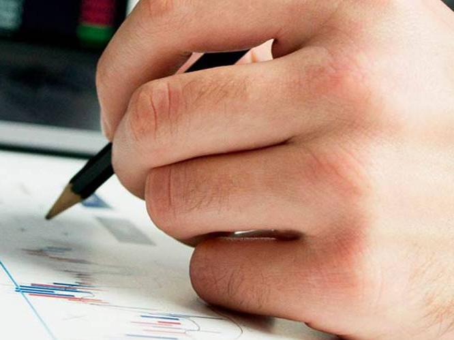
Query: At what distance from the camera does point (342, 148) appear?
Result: 317 mm
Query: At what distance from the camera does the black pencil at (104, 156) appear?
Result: 385 mm
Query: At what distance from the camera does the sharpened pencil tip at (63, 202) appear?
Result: 398 mm
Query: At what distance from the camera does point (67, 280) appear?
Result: 328 mm
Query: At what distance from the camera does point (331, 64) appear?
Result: 319 mm
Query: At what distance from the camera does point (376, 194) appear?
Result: 315 mm
